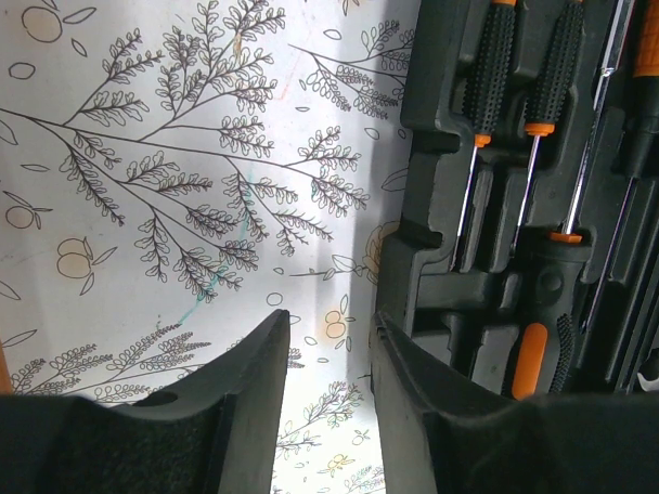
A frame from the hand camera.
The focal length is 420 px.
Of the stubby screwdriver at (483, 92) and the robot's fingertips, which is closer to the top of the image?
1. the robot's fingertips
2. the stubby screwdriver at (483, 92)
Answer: 2
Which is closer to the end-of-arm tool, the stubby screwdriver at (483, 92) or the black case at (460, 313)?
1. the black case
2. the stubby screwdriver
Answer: 1
